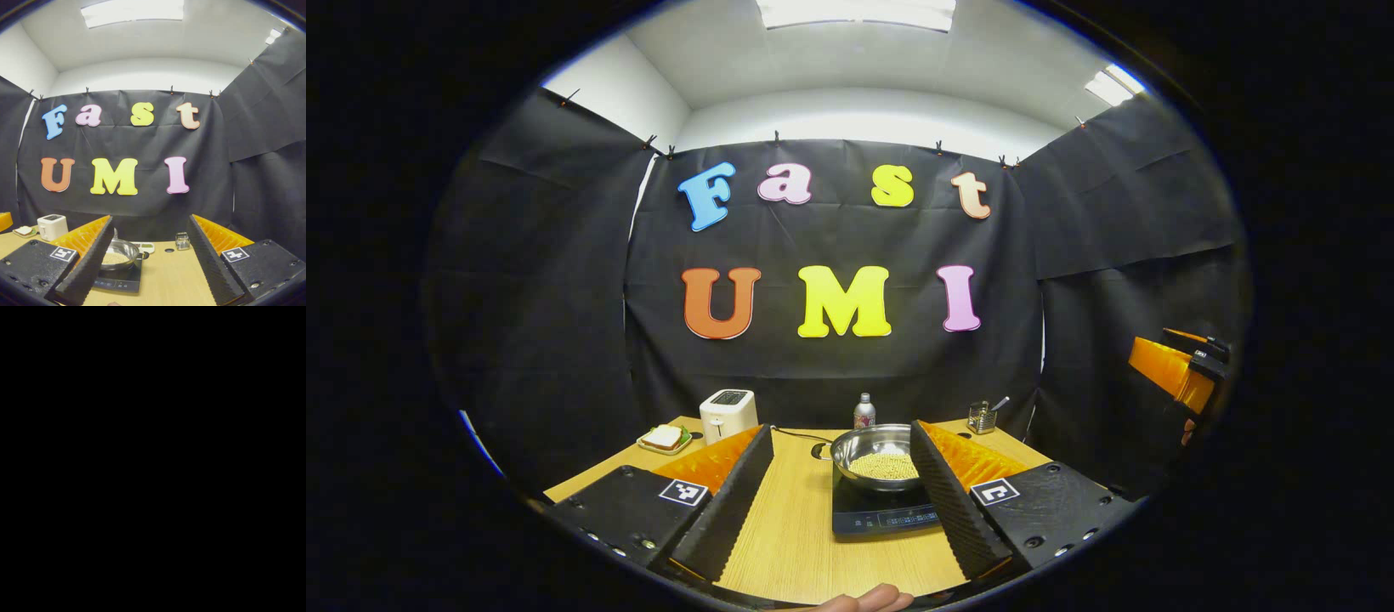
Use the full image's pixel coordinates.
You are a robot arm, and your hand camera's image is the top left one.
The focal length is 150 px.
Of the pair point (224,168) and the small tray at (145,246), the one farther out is point (224,168).
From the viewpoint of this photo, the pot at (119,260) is 17.2 in away.
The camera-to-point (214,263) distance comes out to 2.4 in.
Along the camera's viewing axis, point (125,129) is 48.4 in out.
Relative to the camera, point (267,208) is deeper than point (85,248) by 20.0 in.
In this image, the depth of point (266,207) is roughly 23.5 in.
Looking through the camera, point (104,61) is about 84.9 in away.
